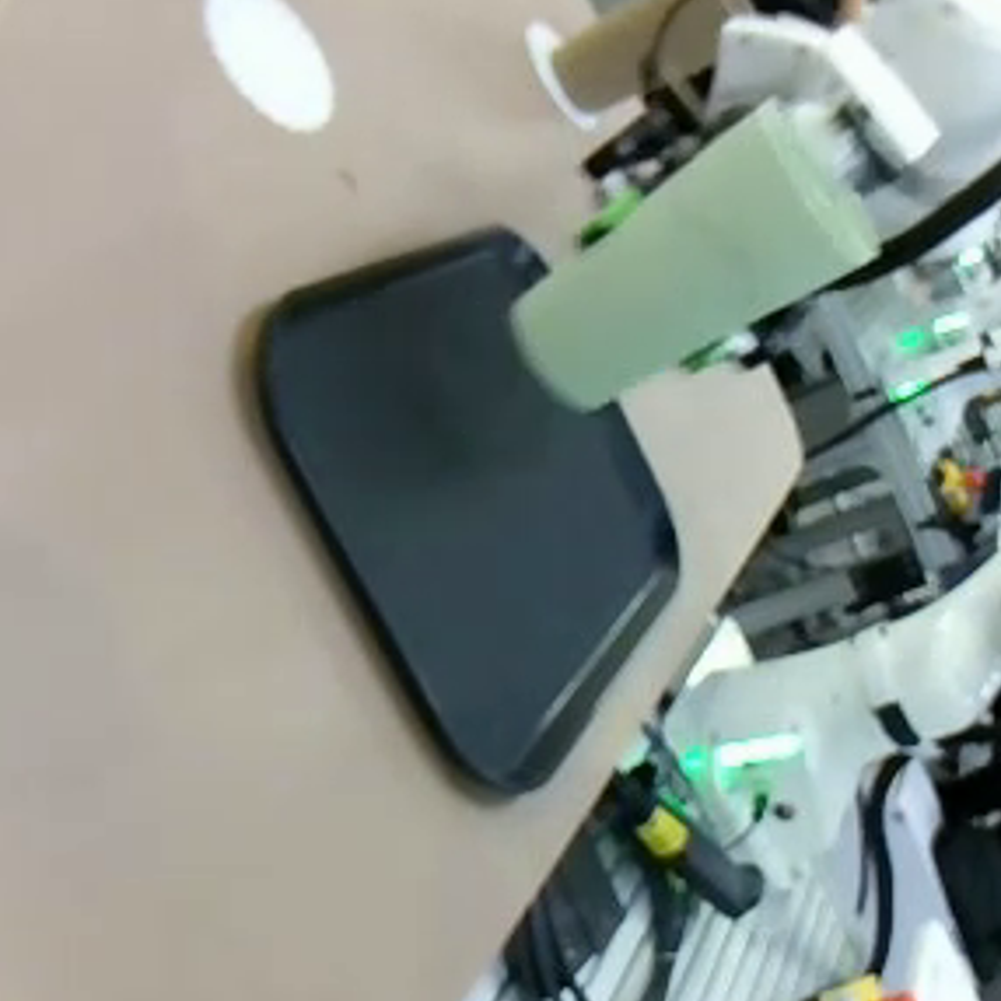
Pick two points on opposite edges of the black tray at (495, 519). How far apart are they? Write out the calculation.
Physical size ≈ 26.2 cm
Edges: (363, 269), (593, 702)
Apparent size = √((593 − 363)² + (702 − 269)²) = 490 px
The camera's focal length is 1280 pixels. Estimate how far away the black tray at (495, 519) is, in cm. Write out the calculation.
Distance = focal length × physical size / apparent size = 1280 × 26.2 / 490 = 68.4 cm
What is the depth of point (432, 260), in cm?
68.8
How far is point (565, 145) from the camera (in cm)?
94.2
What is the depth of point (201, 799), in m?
0.445
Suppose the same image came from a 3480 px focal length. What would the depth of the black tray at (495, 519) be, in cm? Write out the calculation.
Distance = focal length × physical size / apparent size = 3480 × 26.2 / 490 = 186.1 cm
